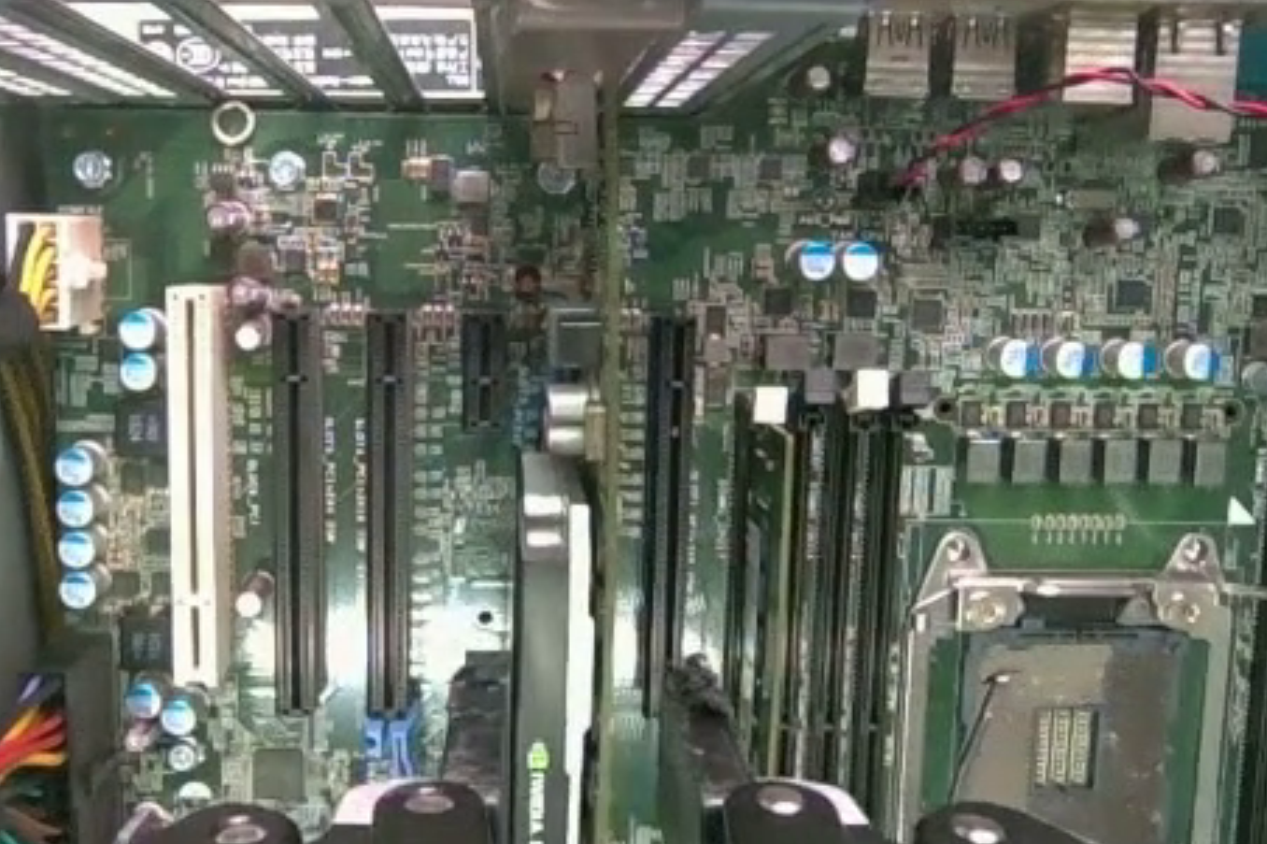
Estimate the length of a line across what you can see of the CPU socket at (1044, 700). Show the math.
Physical size ≈ 7.7 cm
Opposite edges: (904, 691), (1229, 712)
Size in the image = √((1229 − 904)² + (712 − 691)²) = 326 px
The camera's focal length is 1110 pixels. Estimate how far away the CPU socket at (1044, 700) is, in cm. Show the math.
Depth = focal length × physical size / size in the image = 1110 × 7.7 / 326 = 26.2 cm
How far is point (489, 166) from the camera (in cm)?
23.9
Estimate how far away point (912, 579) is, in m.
0.250
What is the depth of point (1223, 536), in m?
0.251
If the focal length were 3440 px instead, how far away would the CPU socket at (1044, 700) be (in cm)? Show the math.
Depth = focal length × physical size / size in the image = 3440 × 7.7 / 326 = 81.3 cm
